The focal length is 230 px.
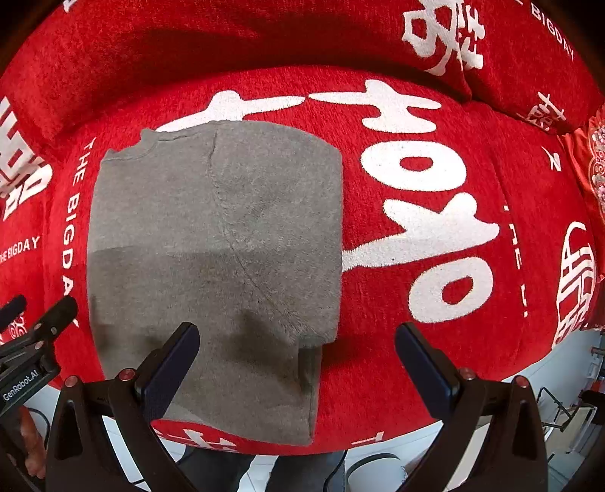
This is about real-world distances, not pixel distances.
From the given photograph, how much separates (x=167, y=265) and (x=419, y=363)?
0.189 metres

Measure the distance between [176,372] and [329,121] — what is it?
252 mm

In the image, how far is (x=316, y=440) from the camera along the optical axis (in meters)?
0.193

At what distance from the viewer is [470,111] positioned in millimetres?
226

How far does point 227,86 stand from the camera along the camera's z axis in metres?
0.220

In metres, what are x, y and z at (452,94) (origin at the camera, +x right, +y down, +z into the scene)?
(0.231, -0.244, 0.223)

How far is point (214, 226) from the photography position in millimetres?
180

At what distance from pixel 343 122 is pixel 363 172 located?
0.065 meters

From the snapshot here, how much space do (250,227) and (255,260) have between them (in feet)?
0.089

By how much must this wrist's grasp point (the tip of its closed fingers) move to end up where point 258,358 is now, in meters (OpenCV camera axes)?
(-0.032, 0.043, 0.040)

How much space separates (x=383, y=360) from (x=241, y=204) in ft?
0.623

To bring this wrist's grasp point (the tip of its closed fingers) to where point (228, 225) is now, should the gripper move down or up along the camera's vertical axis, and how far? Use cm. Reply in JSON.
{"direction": "up", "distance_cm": 6.3}

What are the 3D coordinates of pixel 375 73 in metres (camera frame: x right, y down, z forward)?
(0.103, -0.245, 0.223)

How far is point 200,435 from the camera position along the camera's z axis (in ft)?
0.643

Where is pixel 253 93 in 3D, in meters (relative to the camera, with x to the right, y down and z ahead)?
(-0.052, -0.193, 0.219)

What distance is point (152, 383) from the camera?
0.065 m

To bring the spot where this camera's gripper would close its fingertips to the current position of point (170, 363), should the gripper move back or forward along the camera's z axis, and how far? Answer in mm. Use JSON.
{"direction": "back", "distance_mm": 45}

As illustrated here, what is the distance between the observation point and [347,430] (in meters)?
0.191

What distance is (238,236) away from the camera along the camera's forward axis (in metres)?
0.180

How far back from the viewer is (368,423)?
7.54 inches

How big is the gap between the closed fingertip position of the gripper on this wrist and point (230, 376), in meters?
0.088

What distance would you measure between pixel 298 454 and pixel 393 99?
0.439 meters
